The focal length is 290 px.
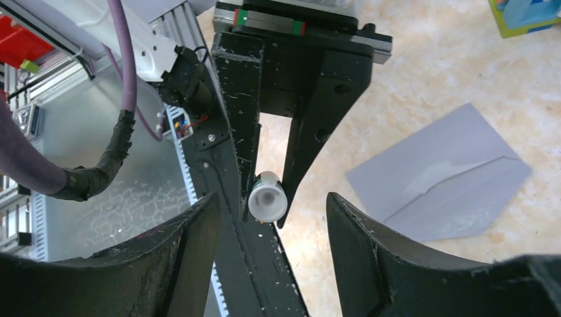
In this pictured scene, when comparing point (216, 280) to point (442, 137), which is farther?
point (216, 280)

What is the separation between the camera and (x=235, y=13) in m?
0.117

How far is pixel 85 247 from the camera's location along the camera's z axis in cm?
56.3

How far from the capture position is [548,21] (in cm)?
42.2

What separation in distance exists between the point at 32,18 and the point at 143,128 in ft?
1.088

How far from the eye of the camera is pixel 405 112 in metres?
0.464

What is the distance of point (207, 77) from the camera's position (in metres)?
0.582

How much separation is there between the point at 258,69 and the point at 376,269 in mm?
87

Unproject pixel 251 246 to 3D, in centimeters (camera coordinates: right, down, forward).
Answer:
(-4.9, 14.1, 46.9)

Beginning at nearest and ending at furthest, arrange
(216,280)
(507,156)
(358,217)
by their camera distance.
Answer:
(358,217)
(507,156)
(216,280)

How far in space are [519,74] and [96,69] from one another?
0.889 m

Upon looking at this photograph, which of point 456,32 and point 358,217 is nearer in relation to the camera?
point 358,217

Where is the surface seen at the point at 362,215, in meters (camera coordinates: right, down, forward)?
(0.032, 0.021, 0.110)

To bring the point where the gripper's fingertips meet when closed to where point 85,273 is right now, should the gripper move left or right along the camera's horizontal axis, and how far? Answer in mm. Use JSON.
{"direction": "left", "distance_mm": 26}

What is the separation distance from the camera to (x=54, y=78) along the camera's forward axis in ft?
2.501

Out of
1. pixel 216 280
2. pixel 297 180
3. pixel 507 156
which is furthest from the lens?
pixel 216 280

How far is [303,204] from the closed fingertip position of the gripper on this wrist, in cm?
32.6

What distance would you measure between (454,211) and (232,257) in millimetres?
344

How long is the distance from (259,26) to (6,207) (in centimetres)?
84.7

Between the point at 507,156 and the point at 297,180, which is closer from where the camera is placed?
the point at 297,180

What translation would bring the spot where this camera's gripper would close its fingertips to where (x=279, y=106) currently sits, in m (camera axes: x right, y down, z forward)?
(0.003, -0.055, 0.034)

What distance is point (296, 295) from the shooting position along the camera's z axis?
428 mm

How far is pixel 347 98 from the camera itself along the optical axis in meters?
0.128

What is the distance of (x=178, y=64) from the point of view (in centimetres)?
45.0

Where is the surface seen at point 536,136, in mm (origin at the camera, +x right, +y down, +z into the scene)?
(362, -34, 400)

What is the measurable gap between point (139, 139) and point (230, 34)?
22.31 inches

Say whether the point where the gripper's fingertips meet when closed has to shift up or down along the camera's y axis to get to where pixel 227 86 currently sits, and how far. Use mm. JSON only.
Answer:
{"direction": "up", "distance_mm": 54}
